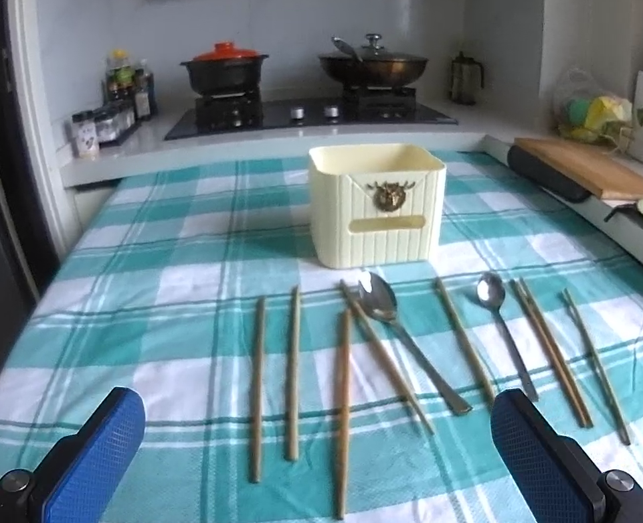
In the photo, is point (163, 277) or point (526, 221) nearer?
point (163, 277)

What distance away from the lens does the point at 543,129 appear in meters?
1.031

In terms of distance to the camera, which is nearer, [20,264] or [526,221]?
[526,221]

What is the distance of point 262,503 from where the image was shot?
0.837ft

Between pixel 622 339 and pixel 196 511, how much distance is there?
46.9 cm

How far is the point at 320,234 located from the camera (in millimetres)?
517

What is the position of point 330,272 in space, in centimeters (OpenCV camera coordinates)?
(1.1, 1.3, 52.0)

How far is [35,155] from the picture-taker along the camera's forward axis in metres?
0.724

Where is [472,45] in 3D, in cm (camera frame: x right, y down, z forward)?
(54.8, -78.7, 129.0)

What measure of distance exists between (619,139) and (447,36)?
2.542 feet

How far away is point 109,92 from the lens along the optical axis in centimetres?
109.9

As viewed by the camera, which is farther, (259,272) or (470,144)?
(470,144)

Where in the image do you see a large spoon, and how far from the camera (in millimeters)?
[381,300], 441 millimeters

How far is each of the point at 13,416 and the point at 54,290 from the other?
9.00 inches

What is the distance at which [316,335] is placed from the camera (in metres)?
0.416

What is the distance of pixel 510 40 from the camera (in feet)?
3.508

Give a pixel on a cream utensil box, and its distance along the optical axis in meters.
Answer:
(377, 206), 0.485 meters

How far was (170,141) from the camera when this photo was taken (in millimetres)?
915

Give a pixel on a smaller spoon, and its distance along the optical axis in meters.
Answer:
[491, 293], 0.448 meters

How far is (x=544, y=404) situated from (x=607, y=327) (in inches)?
6.60
